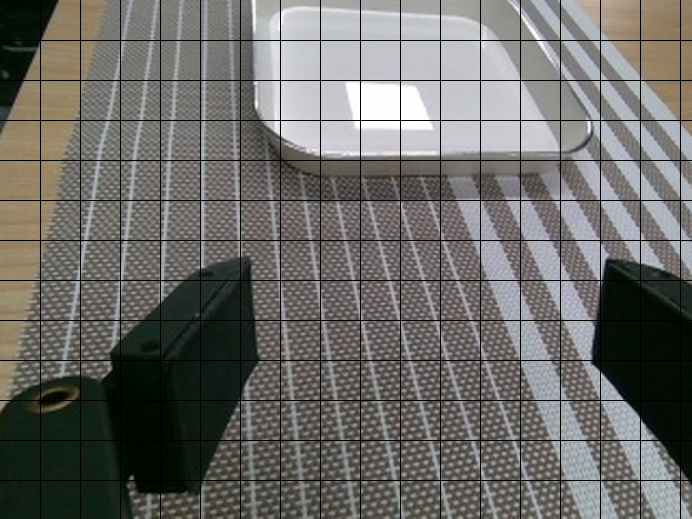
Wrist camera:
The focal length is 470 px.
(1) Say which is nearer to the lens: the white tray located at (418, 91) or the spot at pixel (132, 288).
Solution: The spot at pixel (132, 288).
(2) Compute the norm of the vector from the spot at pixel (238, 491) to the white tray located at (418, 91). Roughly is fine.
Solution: 20 centimetres.
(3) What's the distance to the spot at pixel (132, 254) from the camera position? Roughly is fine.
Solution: 17 centimetres.
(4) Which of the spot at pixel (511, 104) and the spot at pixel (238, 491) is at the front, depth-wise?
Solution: The spot at pixel (238, 491).
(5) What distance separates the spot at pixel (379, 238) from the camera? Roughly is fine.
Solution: 18 centimetres.
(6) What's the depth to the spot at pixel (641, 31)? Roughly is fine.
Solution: 31 centimetres.
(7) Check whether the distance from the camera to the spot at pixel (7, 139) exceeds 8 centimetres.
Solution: Yep.
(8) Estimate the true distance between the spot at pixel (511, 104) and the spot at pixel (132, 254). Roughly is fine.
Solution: 19 centimetres.
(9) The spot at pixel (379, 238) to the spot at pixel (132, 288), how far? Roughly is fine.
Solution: 9 centimetres.
